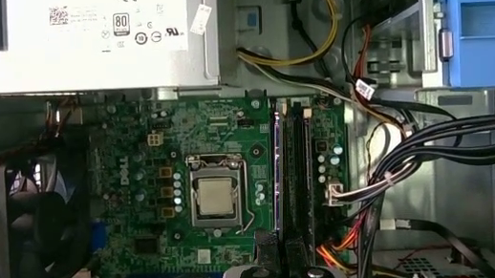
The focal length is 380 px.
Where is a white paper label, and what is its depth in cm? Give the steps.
Position in the image: (198, 27)
Endpoints: (196, 34), (206, 6)
Apparent span = sqrt((206 - 196)^2 + (34 - 6)^2) = 30 px
Physical span ≈ 1.6 cm
Depth = focal length * physical span / apparent span = 380 * 1.6 / 30 = 20.3 cm
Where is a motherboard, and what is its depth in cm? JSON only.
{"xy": [183, 178], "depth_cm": 34.2}
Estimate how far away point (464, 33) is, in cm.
18.8
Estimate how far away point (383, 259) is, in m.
0.340
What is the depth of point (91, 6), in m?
0.201
